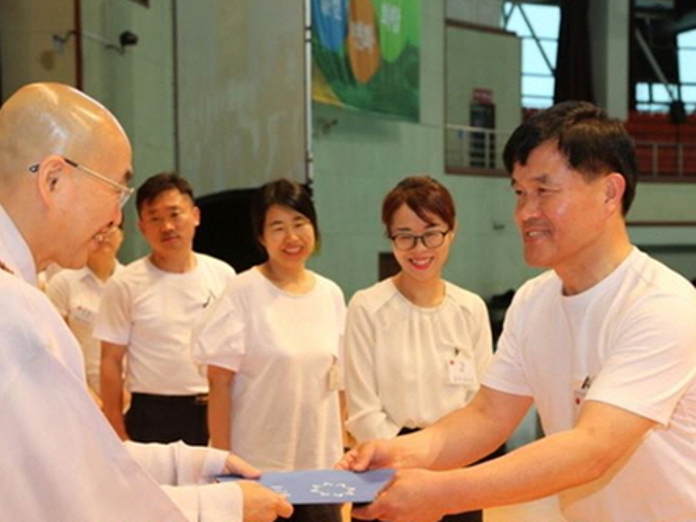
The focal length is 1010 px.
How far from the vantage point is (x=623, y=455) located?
2011 mm

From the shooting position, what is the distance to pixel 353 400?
11.0 ft

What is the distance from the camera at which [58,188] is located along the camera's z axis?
190 cm

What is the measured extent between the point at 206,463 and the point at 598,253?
3.18 feet

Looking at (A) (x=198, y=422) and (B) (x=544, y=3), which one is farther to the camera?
(B) (x=544, y=3)

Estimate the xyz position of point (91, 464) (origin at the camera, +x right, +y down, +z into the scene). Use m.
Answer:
(-0.46, 0.36, 1.79)

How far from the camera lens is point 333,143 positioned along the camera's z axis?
1197 cm

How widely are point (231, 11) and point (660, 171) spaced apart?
12.0 meters

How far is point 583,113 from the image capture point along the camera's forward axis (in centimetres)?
215

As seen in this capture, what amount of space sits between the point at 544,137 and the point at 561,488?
728mm

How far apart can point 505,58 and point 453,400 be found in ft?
42.3

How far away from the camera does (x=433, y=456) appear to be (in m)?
2.45

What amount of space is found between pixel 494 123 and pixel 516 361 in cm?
1330

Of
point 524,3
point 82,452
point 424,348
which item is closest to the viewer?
point 82,452

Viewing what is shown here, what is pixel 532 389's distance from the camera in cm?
241

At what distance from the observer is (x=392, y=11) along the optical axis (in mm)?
11175

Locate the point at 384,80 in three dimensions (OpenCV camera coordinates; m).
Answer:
(0.42, -2.06, 11.55)

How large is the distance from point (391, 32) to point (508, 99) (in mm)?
4704

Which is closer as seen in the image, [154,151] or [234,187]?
[234,187]

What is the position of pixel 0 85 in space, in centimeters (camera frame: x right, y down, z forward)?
(-277, -140, 805)

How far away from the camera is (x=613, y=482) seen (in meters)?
2.13

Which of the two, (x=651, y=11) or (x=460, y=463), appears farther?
(x=651, y=11)

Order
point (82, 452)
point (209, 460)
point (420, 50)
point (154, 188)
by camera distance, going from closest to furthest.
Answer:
1. point (82, 452)
2. point (209, 460)
3. point (154, 188)
4. point (420, 50)
